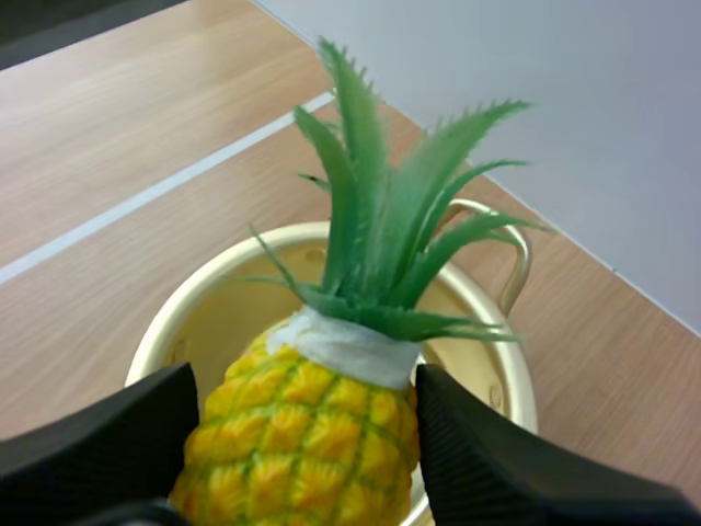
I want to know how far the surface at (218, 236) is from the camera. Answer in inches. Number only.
11.5
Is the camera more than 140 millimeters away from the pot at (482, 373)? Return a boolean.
true
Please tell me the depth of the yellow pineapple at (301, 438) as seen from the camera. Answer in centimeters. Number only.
8.4
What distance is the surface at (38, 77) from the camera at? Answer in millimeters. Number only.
378
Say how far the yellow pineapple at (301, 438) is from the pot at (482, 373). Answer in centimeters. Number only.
11.6
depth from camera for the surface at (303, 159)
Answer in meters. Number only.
0.329
